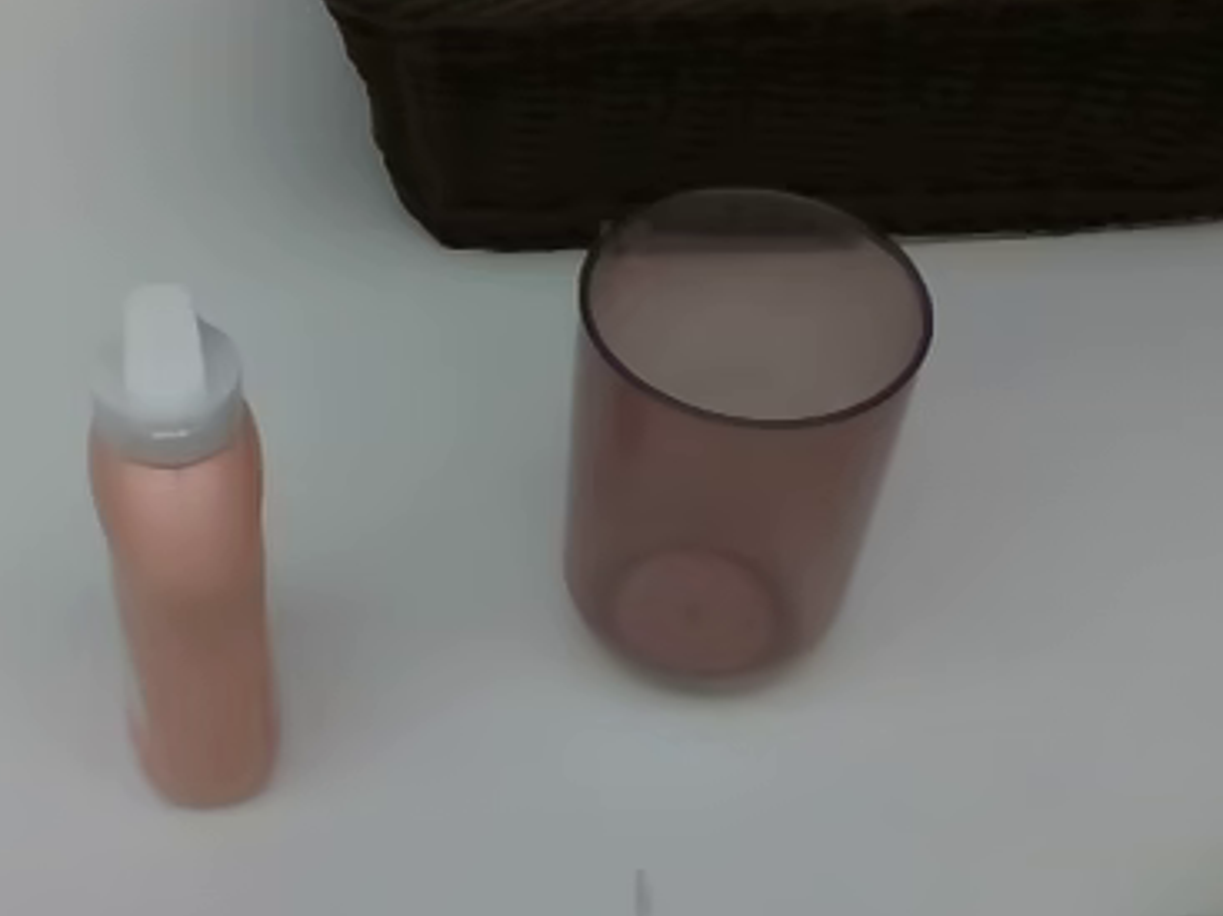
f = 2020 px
> Viewing this photo upside down, on which side of the cup does the pink bottle at (188, 557) appear: left or right?
[A] right [B] left
A
> To crop this photo so the pink bottle at (188, 557) is cut out but the cup stays in, which side should be trimmed: right or left?
[A] right [B] left
B
